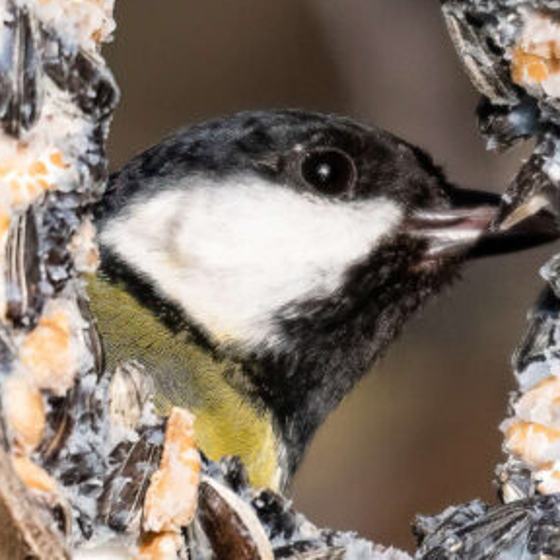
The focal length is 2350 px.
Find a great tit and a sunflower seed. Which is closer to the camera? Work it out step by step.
Great tit: at (279, 271), depth ~ 19.9 cm
Sunflower seed: at (14, 74), depth ~ 14.9 cm
Comparison: 14.9 < 19.9
Answer: sunflower seed
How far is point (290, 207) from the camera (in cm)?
19.8
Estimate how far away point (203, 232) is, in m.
0.199
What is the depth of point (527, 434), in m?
0.171
